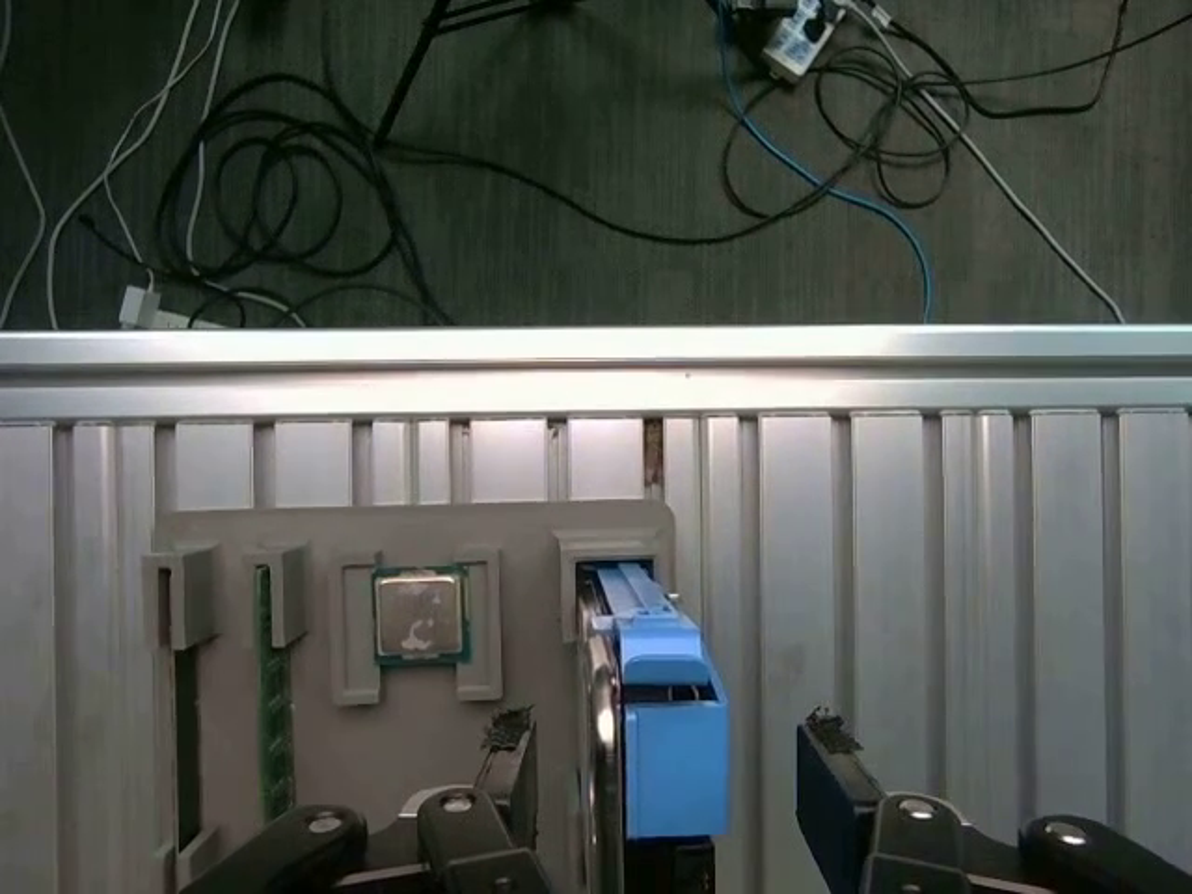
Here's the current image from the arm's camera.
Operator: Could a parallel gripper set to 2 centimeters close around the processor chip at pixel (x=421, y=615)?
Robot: no
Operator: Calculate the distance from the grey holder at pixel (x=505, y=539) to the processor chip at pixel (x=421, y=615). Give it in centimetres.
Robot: 4.3 centimeters
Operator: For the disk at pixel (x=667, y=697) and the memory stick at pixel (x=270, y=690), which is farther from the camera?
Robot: the memory stick
